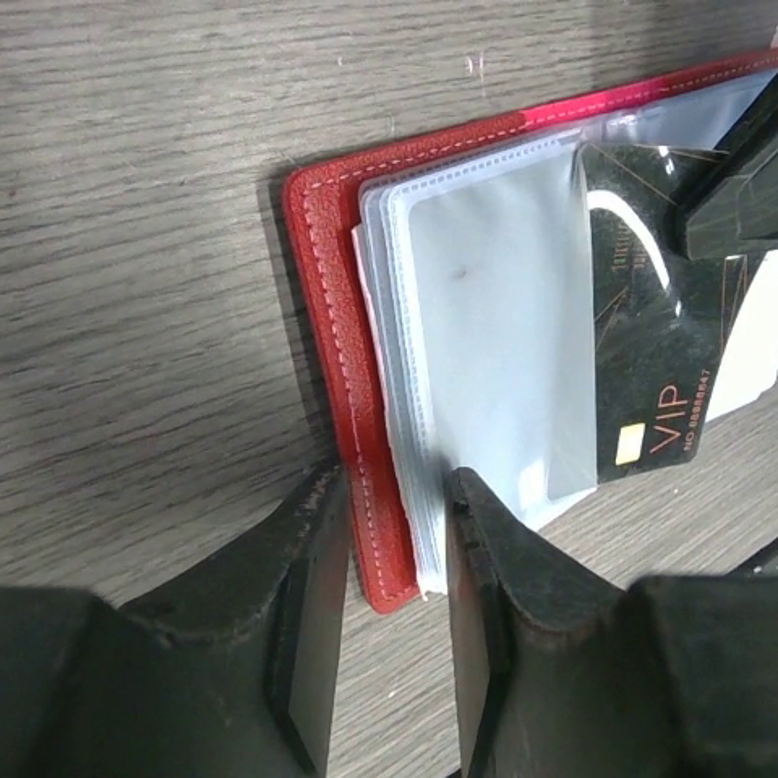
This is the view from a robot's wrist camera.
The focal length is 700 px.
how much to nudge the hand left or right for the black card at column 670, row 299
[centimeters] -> Right by 6.6 cm.
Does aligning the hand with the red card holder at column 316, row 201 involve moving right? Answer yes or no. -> No.
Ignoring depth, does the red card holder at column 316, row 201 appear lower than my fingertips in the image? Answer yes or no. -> No.
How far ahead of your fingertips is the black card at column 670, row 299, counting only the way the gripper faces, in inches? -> 1.7 in.
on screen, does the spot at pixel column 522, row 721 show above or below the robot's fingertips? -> Below.
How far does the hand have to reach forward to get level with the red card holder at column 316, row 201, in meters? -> 0.022 m.
